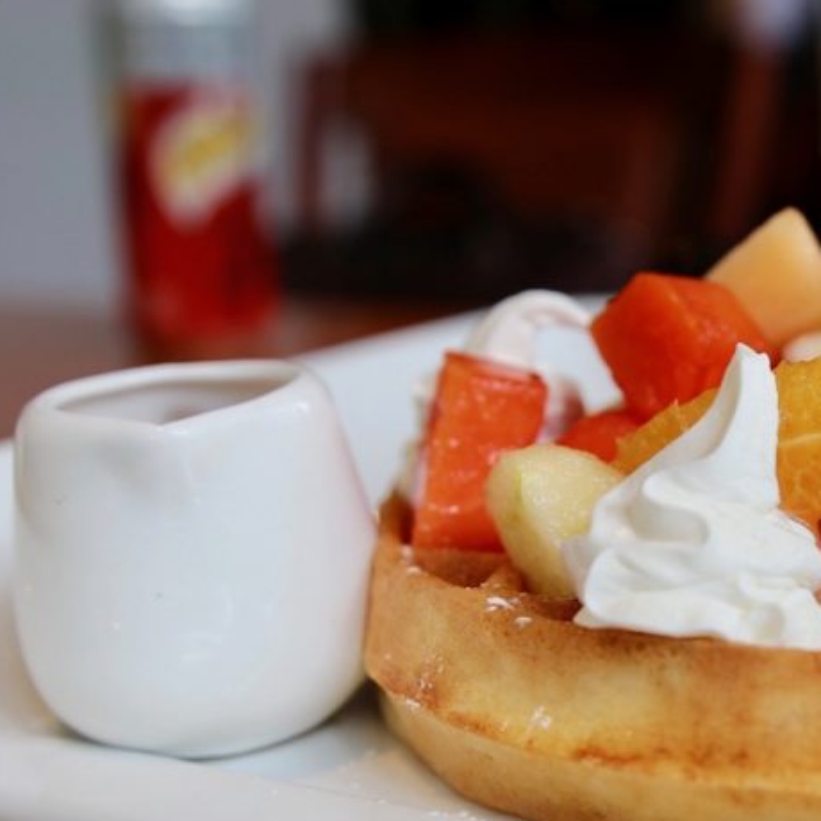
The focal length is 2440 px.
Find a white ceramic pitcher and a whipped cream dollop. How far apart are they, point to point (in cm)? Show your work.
White ceramic pitcher: pixel (191, 555), depth ≈ 38.4 cm
Whipped cream dollop: pixel (707, 536), depth ≈ 35.6 cm
Offset across the image ≈ 8.2 cm
Depth offset = 38.4 − 35.6 = 2.8 cm
Total distance = √(offset across the image² + depth offset²) = √(8.2² + 2.8²) = 8.7 cm
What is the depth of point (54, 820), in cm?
34.0
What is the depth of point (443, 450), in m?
0.423
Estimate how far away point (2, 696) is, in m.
0.409
